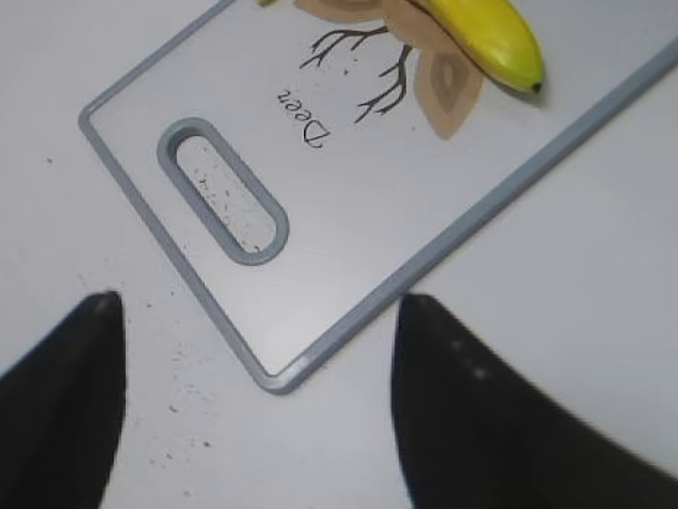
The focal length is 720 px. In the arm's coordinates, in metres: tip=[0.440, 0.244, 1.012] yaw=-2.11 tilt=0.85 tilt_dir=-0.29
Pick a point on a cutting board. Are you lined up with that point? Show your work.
Cutting board: pixel (534, 138)
Where the gripper would land if it went straight down: (395, 458)
Offset right in the picture ~ 0.082 m
Offset up in the picture ~ 0.151 m
Picture right, in the arm's axes = (cos(yaw), sin(yaw)) = (cos(-2.11), sin(-2.11)) = (-0.513, -0.858)
Picture up, in the arm's axes = (-sin(yaw), cos(yaw)) = (0.858, -0.513)
Move = offset right * picture right + offset up * picture up = 0.082 * (-0.513, -0.858) + 0.151 * (0.858, -0.513) = (0.087, -0.148) m
Goal = tip + move = (0.440, 0.244) + (0.087, -0.148) = (0.527, 0.096) m
Distance to move = sqrt(0.087**2 + (-0.148)**2) = 0.172 m
Lined up (within 0.02 m)? 0.172 >= 0.02, so no
